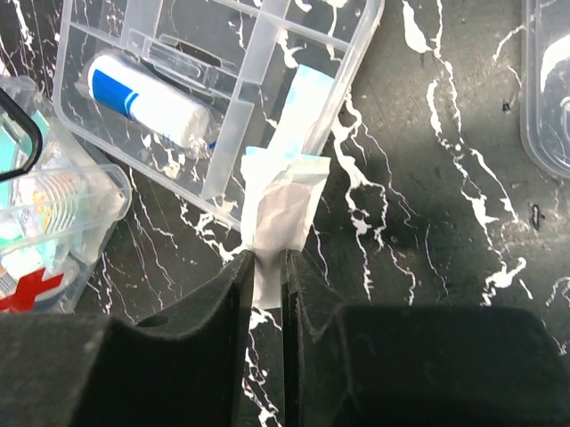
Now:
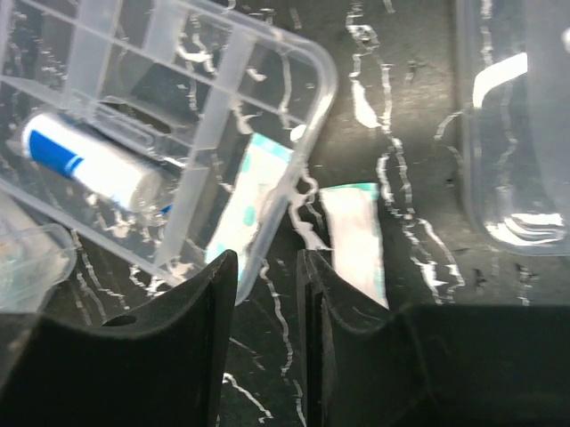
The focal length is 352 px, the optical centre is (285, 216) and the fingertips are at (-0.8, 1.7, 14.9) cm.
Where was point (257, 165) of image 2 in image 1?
[302, 99]
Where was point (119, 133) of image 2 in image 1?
[171, 68]
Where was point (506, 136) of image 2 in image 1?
out of view
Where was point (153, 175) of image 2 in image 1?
[202, 111]
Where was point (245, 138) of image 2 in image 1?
[291, 72]
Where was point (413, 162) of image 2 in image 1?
[465, 87]
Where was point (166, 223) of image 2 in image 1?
[211, 160]
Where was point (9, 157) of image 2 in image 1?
[76, 100]
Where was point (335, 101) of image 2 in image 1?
[383, 27]
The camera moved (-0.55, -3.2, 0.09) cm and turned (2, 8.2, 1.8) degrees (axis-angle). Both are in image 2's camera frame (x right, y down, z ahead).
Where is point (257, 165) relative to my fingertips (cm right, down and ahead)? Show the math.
Match in image 1: (302, 99)
Lens distortion: small
Corrected for the turn = (302, 99) rotated by (-2, -8.2, -1.8) degrees = (248, 112)
Shift in y = 112 - 165 = -53 px
Pixels from centre = 112 - 216 = -104 px
Depth = (focal length * move down - pixels from centre * move ahead) / shift = (352 * (-3.2) - (-104) * 0.09) / (-53) = (-1126.4 - (-9.36)) / (-53) = -1117.04 / (-53) = 21.1 cm
Right of the camera = (x - centre x) * depth / focal length = (257 - 285) * 21.1 / 352 = -1.7 cm
Down from the camera = (y - centre y) * depth / focal length = (165 - 216) * 21.1 / 352 = -3.1 cm
Offset = (right, down, depth) - fingertips = (-1.7, -3.1, 21.1) - (-0.8, 1.7, 14.9) = (-0.9, -4.8, 6.2) cm
Between the fingers? no
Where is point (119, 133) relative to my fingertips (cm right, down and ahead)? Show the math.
Match in image 1: (171, 68)
Lens distortion: small
Corrected for the turn = (171, 68) rotated by (-2, -8.2, -1.8) degrees = (110, 78)
Shift in y = 78 - 133 = -55 px
Pixels from centre = 78 - 216 = -138 px
Depth = (focal length * move down - pixels from centre * move ahead) / shift = (352 * (-3.2) - (-138) * 0.09) / (-55) = (-1126.4 - (-12.42)) / (-55) = -1113.98 / (-55) = 20.3 cm
Right of the camera = (x - centre x) * depth / focal length = (119 - 285) * 20.3 / 352 = -9.6 cm
Down from the camera = (y - centre y) * depth / focal length = (133 - 216) * 20.3 / 352 = -4.8 cm
Offset = (right, down, depth) - fingertips = (-9.6, -4.8, 20.3) - (-0.8, 1.7, 14.9) = (-8.8, -6.5, 5.4) cm
Between the fingers? no
